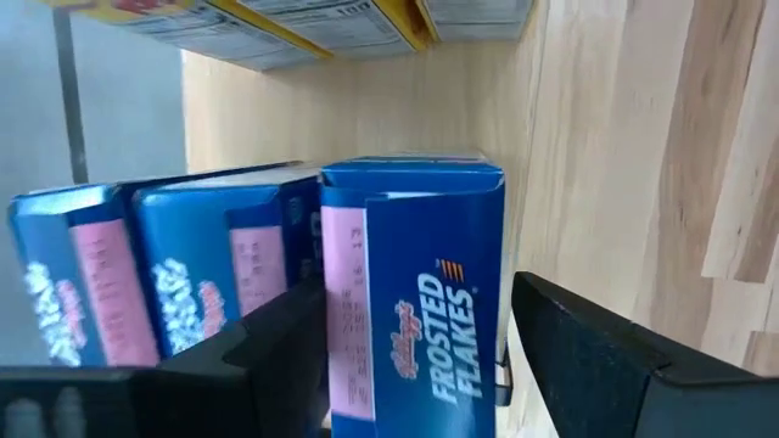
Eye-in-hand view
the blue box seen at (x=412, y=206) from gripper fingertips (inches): 1.4
